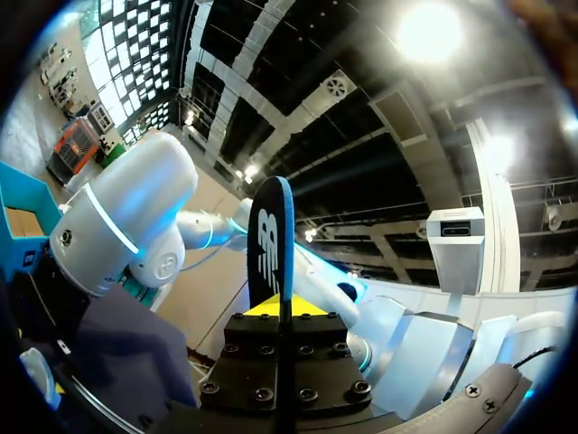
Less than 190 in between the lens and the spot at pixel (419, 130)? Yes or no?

yes

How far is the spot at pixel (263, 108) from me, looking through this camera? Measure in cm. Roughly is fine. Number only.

512

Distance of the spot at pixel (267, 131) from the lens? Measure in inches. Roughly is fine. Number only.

227

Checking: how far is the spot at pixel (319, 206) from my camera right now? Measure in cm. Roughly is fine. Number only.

696

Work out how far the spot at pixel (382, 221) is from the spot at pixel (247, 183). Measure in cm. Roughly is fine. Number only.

563

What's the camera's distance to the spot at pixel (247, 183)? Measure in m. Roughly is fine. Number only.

8.01

